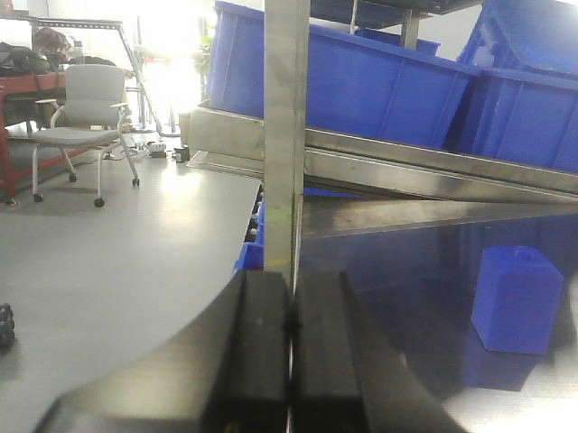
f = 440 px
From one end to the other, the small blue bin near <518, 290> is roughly 81 millimetres.
